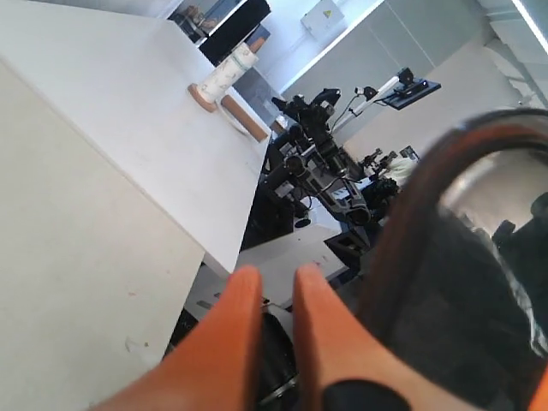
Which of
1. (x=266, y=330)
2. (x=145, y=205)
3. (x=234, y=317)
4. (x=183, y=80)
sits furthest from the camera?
(x=183, y=80)

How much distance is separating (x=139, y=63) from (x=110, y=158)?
0.61 meters

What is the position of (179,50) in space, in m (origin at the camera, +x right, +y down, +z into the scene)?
(-0.414, -0.596, 1.867)

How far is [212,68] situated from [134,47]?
799mm

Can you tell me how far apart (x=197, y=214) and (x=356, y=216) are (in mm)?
744

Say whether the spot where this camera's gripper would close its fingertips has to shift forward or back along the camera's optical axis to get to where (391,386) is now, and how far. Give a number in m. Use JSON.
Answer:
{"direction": "back", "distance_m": 0.056}

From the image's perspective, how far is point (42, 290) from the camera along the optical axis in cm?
51.2

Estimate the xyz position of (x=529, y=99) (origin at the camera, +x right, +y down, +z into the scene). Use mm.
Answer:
(3233, -1088, 5368)

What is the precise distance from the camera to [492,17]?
516.0cm

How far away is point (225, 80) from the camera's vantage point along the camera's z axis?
1.53m

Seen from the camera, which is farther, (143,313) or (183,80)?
(183,80)

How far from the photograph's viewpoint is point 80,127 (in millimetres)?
817

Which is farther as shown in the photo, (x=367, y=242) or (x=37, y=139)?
(x=367, y=242)

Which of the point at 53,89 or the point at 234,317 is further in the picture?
the point at 53,89

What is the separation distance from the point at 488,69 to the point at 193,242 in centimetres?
566.8

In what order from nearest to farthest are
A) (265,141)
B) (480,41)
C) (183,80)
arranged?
(183,80) → (265,141) → (480,41)

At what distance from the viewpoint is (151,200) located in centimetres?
83.9

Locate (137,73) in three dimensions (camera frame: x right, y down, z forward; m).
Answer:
(-0.404, -0.336, 1.262)

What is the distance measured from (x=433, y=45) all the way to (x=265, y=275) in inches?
188.83

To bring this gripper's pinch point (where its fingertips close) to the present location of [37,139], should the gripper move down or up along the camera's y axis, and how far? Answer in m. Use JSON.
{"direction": "up", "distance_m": 0.109}

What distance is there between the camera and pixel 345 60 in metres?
5.61

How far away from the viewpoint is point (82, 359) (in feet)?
1.61

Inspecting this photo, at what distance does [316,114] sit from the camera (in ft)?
6.30

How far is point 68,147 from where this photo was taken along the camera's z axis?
0.75 m

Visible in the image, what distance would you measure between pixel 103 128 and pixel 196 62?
1.21m

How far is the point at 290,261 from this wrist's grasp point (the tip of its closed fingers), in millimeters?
1611

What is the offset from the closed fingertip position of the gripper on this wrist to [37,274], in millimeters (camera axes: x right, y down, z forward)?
(-291, 77, 402)
